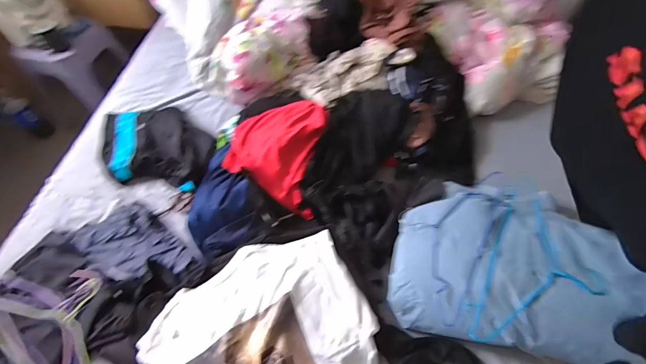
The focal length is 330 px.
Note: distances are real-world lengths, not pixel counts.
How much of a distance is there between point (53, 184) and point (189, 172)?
476 mm

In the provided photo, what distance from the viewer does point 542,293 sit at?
681mm

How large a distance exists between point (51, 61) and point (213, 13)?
73.3cm

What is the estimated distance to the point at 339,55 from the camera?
3.808ft

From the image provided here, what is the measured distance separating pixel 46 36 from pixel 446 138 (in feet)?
5.066

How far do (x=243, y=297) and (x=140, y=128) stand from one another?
72.3cm

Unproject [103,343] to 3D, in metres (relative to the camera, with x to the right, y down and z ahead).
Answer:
(-0.526, 0.387, 0.787)

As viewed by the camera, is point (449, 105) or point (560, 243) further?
point (449, 105)

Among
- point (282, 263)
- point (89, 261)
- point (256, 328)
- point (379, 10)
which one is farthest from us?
point (379, 10)

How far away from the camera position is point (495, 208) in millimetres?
784

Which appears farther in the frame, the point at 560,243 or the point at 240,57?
the point at 240,57

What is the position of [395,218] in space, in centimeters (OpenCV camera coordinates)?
(18.5, 9.3, 84.3)

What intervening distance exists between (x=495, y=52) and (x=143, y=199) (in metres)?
1.274

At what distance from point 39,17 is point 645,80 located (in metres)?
1.838

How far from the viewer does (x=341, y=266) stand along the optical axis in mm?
810

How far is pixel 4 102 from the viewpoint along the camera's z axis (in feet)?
5.500

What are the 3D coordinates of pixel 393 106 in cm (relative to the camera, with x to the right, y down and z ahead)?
(21.6, -23.0, 101.6)

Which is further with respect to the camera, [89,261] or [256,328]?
[89,261]

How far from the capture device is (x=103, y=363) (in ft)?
2.538

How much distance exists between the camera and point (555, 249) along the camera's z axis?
2.428ft

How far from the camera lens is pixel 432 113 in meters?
1.073

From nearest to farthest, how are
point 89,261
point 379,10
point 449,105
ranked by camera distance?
point 89,261 → point 449,105 → point 379,10

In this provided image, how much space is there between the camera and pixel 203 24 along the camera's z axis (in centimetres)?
124.5
